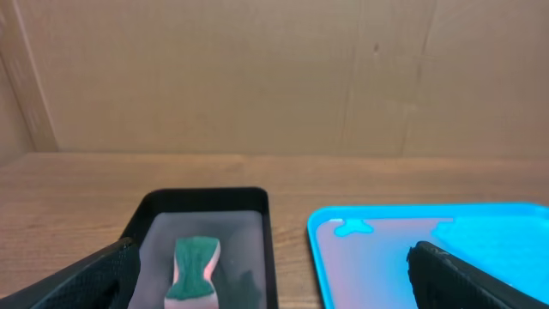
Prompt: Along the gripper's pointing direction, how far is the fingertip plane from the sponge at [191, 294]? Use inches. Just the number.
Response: 4.8

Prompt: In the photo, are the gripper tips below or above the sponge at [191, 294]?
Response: above

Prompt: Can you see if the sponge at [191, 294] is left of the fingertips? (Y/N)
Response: Y

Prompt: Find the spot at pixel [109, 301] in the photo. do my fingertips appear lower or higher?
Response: higher

